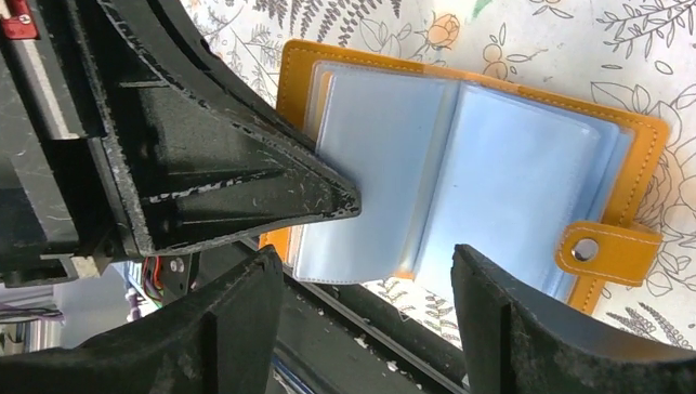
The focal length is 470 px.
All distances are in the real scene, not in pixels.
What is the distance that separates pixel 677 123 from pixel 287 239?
0.162 metres

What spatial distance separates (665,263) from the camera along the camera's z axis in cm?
17.7

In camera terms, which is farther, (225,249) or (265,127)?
(225,249)

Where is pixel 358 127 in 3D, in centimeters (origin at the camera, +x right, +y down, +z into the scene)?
(0.4, -2.7, 18.1)

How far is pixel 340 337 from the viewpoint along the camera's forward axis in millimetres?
304

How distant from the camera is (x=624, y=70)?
184 millimetres

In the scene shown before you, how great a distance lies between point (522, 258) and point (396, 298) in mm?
105

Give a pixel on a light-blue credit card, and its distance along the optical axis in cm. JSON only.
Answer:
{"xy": [534, 182], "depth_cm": 17.2}

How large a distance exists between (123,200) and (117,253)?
2.0 centimetres

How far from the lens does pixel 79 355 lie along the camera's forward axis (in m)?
0.062

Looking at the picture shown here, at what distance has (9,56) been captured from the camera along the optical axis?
124 millimetres

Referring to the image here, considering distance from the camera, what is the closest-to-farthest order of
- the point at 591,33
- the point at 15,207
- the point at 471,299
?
1. the point at 471,299
2. the point at 591,33
3. the point at 15,207

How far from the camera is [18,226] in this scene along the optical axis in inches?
14.73

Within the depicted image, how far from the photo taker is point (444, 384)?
259mm

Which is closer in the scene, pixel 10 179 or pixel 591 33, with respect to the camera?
pixel 10 179

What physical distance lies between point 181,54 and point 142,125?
2.6 cm

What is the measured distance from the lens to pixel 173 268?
0.435 meters

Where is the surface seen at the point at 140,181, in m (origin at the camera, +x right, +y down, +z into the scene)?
(-0.068, -0.005, 0.156)
